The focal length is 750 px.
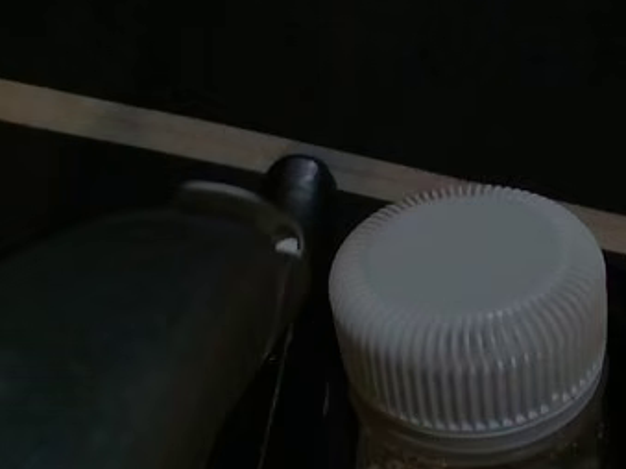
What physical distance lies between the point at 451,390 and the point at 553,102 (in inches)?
22.51

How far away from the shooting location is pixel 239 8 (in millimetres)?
602

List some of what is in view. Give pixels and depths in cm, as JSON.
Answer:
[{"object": "bottle", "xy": [469, 360], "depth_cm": 6.7}]

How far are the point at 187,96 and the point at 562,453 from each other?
569 millimetres

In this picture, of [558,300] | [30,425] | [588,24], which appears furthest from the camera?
[588,24]

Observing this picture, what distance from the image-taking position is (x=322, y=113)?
0.604m

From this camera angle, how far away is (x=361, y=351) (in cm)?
7.2

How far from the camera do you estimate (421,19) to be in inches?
23.39

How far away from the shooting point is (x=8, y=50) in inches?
24.34

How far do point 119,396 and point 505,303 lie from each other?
0.067 meters

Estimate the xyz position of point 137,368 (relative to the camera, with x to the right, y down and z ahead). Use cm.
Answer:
(-2.7, 2.0, 12.0)

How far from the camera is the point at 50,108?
24.36 inches

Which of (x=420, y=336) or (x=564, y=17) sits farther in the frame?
(x=564, y=17)

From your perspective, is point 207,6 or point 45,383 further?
point 207,6

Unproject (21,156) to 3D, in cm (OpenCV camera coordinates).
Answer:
(-23.3, -6.4, 62.4)

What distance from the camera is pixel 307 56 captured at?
601 millimetres

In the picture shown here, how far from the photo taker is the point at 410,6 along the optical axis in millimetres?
594
